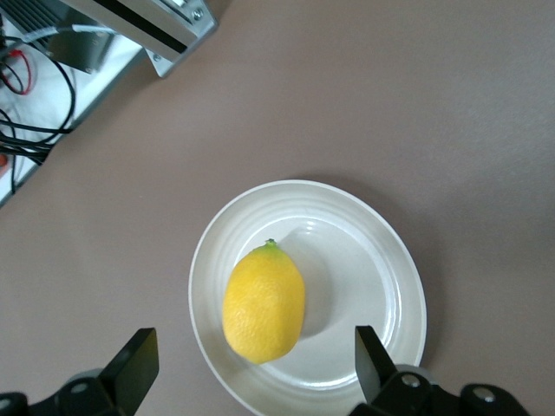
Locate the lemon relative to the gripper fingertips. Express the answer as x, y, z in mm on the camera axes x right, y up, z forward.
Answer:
(0, -11, 67)
